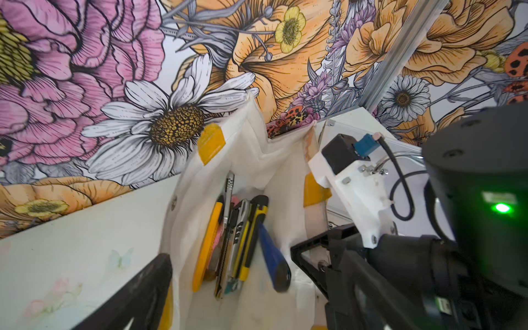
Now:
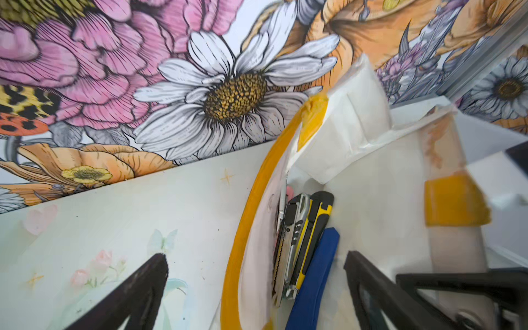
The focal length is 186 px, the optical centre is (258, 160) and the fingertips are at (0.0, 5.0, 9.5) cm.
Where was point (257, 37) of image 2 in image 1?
[184, 80]
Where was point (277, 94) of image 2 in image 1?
[215, 119]
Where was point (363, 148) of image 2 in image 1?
[262, 157]
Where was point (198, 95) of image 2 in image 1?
[142, 127]
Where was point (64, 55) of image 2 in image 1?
[14, 108]
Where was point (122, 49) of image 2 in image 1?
[67, 99]
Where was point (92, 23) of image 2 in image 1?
[38, 83]
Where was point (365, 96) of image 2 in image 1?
[255, 120]
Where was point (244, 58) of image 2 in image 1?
[177, 96]
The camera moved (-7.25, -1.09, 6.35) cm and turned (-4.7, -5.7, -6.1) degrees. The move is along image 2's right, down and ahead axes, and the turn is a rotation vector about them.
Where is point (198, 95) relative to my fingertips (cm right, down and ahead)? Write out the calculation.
Match in image 1: (142, 127)
Lens distortion: small
With the camera's turn undone = (142, 127) rotated by (4.7, 5.7, 6.1) degrees = (169, 102)
Disparity in x = 169 - 198 = -29 px
Pixels from centre = 169 - 258 = -89 px
Depth = (focal length * move right - pixels from centre * move ahead) / disparity = (186 * (-7.25) - (-89) * 6.35) / (-29) = (-1348.5 - (-565.15)) / (-29) = -783.35 / (-29) = 27.0 cm
Right of the camera ~ -8.8 cm
Down from the camera ~ -8.8 cm
From the fingertips = (right, down, depth) - fingertips = (-8.8, -8.8, 27.0) - (0.0, 5.0, 9.5) = (-8.8, -13.8, 17.5) cm
Is that point where the fingertips would close? no
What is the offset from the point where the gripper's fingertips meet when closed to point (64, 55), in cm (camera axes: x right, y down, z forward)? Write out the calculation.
Match in image 1: (14, 108)
Lens distortion: small
With the camera's turn undone = (14, 108) rotated by (4.7, 5.7, 6.1) degrees = (59, 75)
Disparity in y = 75 - 55 = 20 px
Pixels from centre = 75 - 160 = -85 px
Depth = (focal length * move down - pixels from centre * move ahead) / disparity = (186 * (-1.09) - (-85) * 6.35) / 20 = (-202.74 - (-539.75)) / 20 = 337.01 / 20 = 16.9 cm
Right of the camera ~ -17.7 cm
Down from the camera ~ -8.9 cm
From the fingertips = (right, down, depth) - fingertips = (-17.7, -8.9, 16.9) - (0.0, 5.0, 9.5) = (-17.7, -13.9, 7.4) cm
Is that point where the fingertips would close? no
